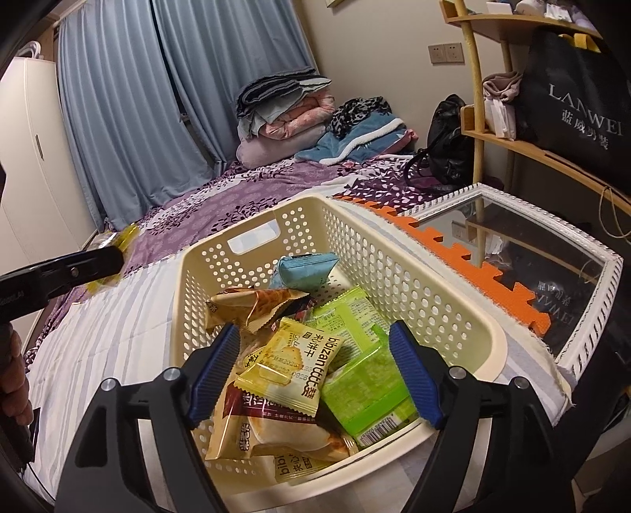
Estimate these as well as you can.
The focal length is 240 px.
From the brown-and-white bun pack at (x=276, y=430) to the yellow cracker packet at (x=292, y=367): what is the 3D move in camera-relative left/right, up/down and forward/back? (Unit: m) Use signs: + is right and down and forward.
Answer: [0.009, -0.034, 0.027]
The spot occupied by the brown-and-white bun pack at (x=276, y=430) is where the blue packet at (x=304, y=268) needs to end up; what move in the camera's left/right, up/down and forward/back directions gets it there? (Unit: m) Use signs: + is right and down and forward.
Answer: [-0.012, 0.094, -0.136]
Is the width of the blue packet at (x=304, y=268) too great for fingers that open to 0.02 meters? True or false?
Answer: True
